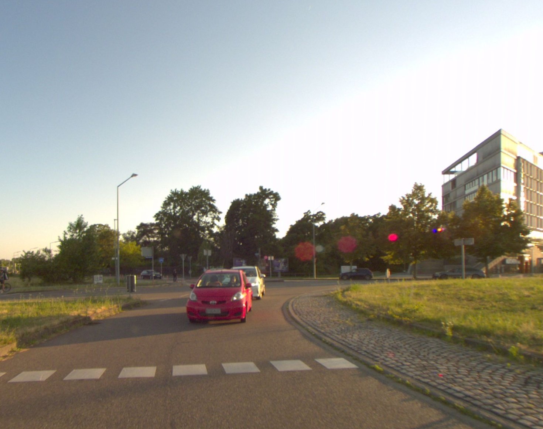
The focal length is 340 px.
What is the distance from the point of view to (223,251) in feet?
194

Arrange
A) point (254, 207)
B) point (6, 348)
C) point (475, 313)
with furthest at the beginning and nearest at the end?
point (254, 207) → point (475, 313) → point (6, 348)

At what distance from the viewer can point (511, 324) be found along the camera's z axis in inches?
313

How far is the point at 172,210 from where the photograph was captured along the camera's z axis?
7193 centimetres

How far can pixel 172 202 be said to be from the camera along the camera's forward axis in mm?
75027

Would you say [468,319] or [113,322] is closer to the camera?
[468,319]

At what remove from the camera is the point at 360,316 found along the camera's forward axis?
32.8 ft

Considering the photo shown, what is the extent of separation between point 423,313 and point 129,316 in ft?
28.4

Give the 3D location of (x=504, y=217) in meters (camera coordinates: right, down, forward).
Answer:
(28.81, 1.02, 51.72)

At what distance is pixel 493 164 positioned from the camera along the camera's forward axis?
85.2m

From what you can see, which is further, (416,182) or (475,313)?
(416,182)

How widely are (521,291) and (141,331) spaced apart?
49.9 ft

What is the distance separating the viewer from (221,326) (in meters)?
8.88

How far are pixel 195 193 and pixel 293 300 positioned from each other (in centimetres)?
5904

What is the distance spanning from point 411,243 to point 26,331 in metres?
50.1

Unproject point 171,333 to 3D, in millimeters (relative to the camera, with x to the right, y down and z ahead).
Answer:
(-2514, 2939, 7826)

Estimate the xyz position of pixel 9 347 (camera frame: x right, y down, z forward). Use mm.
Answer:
(-4957, 2462, 5199)

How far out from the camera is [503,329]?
722 cm

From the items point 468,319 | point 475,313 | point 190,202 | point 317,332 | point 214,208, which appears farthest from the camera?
point 214,208

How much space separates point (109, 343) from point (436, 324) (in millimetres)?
7094

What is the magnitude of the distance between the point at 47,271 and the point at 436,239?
47420 mm

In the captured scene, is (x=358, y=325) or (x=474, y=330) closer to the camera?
(x=474, y=330)

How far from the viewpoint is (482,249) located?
53542 millimetres
